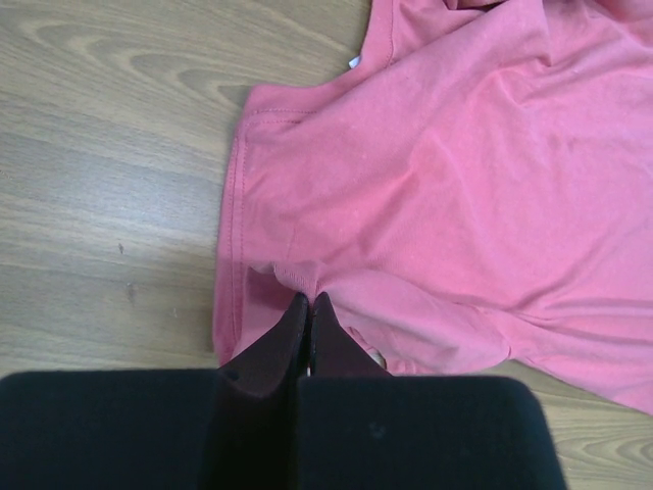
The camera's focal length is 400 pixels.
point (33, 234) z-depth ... 20.9 cm.
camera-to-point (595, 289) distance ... 35.4 cm.
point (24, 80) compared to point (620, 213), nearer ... Point (24, 80).
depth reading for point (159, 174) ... 23.1 cm.
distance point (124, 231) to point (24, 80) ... 9.1 cm.
